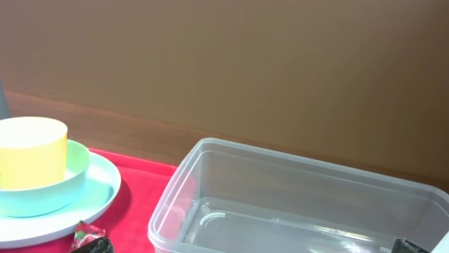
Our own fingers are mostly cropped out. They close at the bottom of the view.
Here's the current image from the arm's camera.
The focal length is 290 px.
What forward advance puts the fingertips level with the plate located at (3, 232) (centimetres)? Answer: 15.2 cm.
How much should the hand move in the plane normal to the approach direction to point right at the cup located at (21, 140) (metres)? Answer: 0.239 m left, 0.044 m down.
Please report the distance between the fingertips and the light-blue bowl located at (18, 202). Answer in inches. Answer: 12.5 in.
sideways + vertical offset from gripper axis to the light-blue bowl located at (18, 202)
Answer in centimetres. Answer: 24.5 cm left, 10.4 cm down.
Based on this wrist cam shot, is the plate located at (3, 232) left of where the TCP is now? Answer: Yes.
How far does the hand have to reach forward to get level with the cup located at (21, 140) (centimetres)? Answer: 19.5 cm.
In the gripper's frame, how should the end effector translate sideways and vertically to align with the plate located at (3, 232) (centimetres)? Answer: 25.2 cm left, 12.7 cm down.
